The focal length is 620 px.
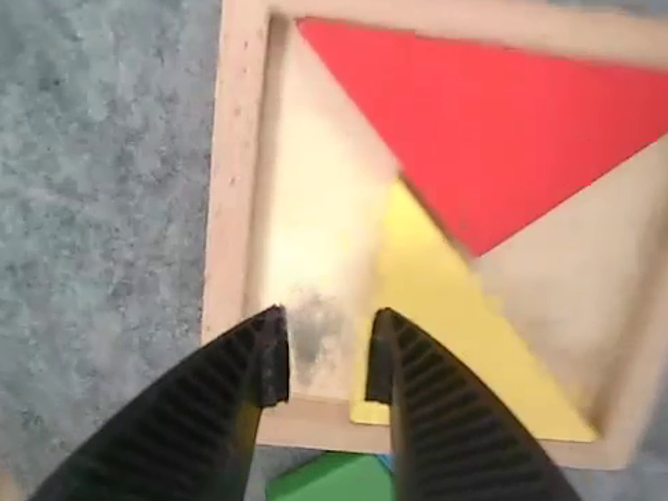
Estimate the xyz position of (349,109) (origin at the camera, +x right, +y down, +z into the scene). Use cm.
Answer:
(0.4, -3.3, 14.6)

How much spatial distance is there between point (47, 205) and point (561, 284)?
134mm

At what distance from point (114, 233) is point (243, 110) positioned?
46 mm

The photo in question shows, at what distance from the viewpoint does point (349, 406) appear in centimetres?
18.0

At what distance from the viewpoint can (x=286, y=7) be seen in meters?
0.132

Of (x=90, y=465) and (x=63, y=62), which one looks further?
(x=63, y=62)

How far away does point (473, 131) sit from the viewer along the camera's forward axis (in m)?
0.145

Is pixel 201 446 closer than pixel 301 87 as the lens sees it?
Yes

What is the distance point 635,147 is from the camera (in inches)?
5.87

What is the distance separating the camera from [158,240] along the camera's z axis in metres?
0.156

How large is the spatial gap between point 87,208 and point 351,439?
9.5 centimetres

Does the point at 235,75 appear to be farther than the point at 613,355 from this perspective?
No

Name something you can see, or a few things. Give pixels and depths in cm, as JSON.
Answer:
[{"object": "red triangle", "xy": [506, 121], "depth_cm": 14.5}, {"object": "yellow triangle", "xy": [451, 314], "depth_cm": 16.6}]

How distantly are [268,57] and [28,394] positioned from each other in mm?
116

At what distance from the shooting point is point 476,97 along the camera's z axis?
5.60 inches

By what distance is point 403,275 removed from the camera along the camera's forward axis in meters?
0.162

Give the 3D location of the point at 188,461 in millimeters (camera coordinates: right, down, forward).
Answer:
(-20, 30, 89)

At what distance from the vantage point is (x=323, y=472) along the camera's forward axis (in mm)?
185
